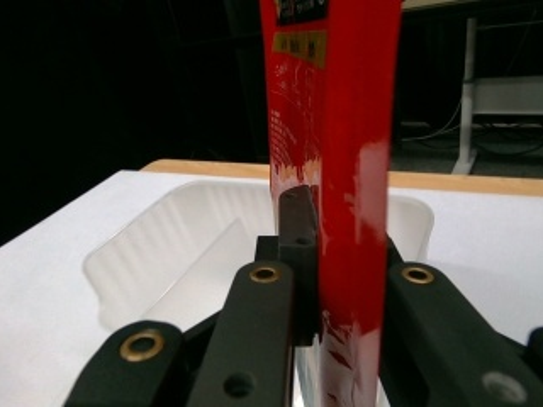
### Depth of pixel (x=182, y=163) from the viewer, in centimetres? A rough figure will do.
roughly 67 centimetres

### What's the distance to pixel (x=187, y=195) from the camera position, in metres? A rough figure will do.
roughly 0.35 metres

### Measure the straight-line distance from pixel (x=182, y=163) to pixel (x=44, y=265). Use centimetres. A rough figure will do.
roughly 28 centimetres

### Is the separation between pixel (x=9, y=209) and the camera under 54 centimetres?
no

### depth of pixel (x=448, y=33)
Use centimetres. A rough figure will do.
roughly 149 centimetres

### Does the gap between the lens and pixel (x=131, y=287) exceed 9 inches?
yes

